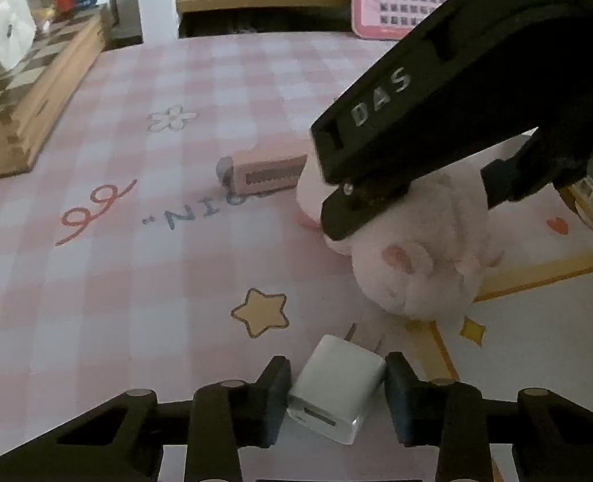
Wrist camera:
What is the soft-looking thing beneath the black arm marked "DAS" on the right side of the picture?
It is a pale pink plush toy.
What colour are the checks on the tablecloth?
Pink and white
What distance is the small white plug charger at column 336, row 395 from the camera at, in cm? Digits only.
13.2
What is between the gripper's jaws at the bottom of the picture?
A small white plug charger is between the jaws.
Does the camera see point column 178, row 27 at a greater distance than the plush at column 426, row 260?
Yes.
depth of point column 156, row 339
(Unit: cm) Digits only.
17.9
